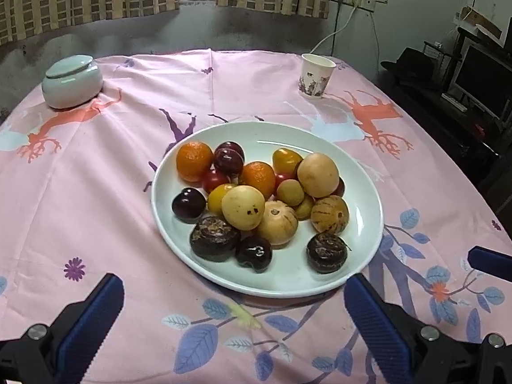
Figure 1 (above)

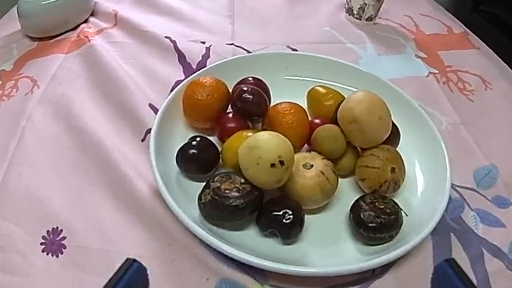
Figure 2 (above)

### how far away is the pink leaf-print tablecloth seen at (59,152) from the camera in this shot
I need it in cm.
About 28.6 centimetres

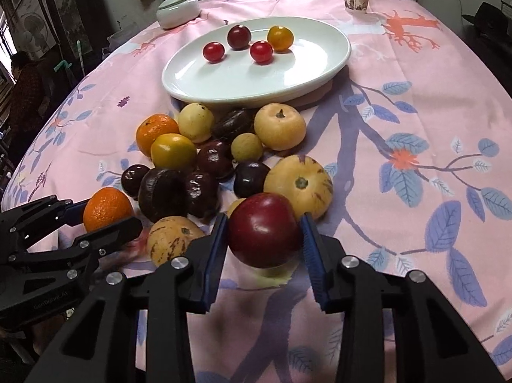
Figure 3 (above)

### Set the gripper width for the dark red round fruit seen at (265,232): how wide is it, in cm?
About 3.6 centimetres

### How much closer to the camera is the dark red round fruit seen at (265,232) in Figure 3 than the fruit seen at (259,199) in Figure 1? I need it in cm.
13.6 centimetres

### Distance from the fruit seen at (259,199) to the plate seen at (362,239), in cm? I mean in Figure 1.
About 12.7 centimetres

